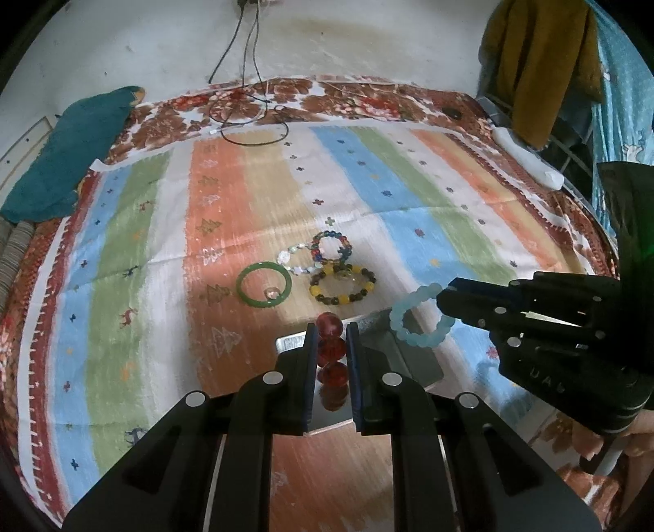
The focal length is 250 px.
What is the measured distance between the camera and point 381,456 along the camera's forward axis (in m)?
0.20

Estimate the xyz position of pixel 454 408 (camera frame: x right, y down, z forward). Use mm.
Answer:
(37, 42, 61)

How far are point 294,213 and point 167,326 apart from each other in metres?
0.26

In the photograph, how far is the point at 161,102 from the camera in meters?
0.62

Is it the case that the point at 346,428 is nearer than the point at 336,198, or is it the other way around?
the point at 346,428

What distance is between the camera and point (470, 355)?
284mm

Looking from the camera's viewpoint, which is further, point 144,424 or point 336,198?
point 336,198

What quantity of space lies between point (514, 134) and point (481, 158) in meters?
0.36

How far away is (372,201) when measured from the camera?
444mm

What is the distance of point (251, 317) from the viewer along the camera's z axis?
0.29m

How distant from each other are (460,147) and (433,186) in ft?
1.23

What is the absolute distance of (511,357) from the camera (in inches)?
3.25

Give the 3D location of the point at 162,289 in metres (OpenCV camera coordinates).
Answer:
(-0.229, 0.026, 0.287)

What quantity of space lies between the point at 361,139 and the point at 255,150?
0.29 metres

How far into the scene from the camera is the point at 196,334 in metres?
0.26

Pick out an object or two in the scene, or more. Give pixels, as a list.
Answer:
- red bead bracelet [330,348]

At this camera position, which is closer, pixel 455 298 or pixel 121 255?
pixel 455 298

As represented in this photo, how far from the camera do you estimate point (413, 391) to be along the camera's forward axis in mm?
69
